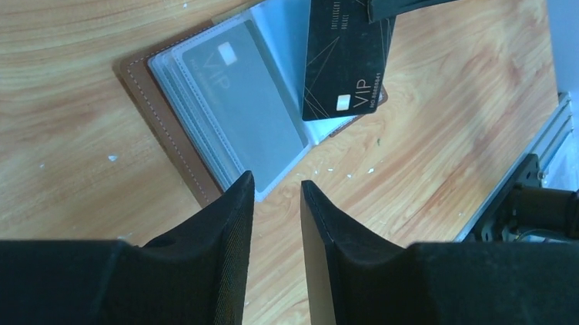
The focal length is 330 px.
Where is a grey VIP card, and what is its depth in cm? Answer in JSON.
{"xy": [228, 61], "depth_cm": 17.7}
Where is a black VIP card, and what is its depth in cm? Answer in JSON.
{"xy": [348, 40], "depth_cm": 19.1}
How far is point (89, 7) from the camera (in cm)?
15.3
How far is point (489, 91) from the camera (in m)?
0.402
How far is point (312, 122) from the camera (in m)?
0.219
